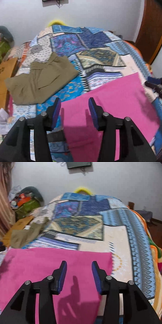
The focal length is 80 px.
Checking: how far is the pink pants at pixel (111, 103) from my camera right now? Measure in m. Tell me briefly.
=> The pink pants at pixel (111, 103) sits about 0.179 meters away.
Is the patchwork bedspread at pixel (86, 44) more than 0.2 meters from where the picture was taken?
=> Yes.
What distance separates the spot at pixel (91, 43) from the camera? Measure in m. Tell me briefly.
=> Roughly 0.455 meters from the viewpoint.
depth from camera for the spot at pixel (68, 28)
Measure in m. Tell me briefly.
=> Looks like 0.541 meters.
